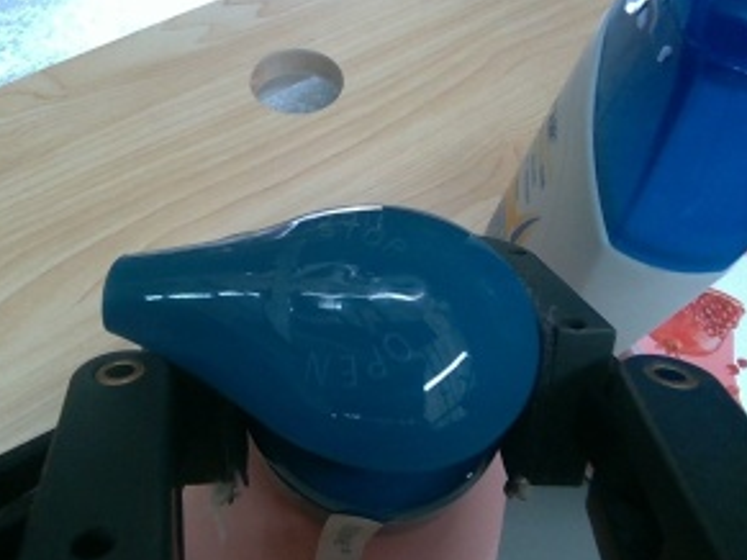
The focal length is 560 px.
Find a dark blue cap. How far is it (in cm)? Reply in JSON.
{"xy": [345, 340], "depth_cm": 7.1}
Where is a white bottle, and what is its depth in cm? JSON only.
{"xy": [694, 122], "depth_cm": 7.5}
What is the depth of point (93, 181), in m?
0.26
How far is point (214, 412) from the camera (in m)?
0.08
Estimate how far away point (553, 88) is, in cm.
29.8
